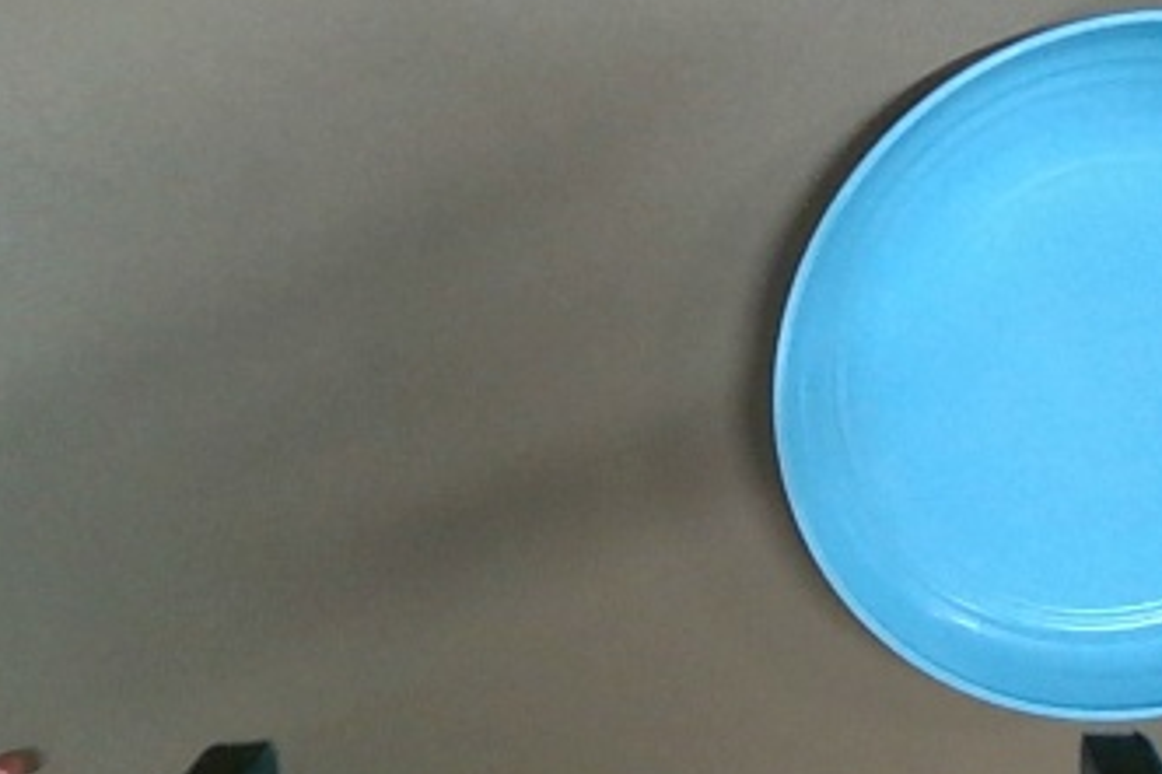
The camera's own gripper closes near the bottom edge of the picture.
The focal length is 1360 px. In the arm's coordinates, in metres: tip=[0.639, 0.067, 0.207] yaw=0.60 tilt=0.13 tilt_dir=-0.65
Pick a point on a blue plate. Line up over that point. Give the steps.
Blue plate: pixel (1142, 355)
Where the gripper would land: (692, 300)
Gap right in the picture ≈ 0.125 m
Gap up in the picture ≈ -0.020 m
Picture right, in the arm's axes = (cos(yaw), sin(yaw)) = (cos(0.60), sin(0.60)) = (0.825, 0.565)
Picture up, in the arm's axes = (-sin(yaw), cos(yaw)) = (-0.565, 0.825)
Move = gap right × picture right + gap up × picture up = 0.125 × (0.825, 0.565) + (-0.020) × (-0.565, 0.825) = (0.114, 0.054) m
Goal = tip + move = (0.639, 0.067) + (0.114, 0.054) = (0.753, 0.121) m
Length of the move = √(0.114² + 0.054²) = 0.126 m
Lined up already (within 0.02 m)? 0.126 ≥ 0.02, so no
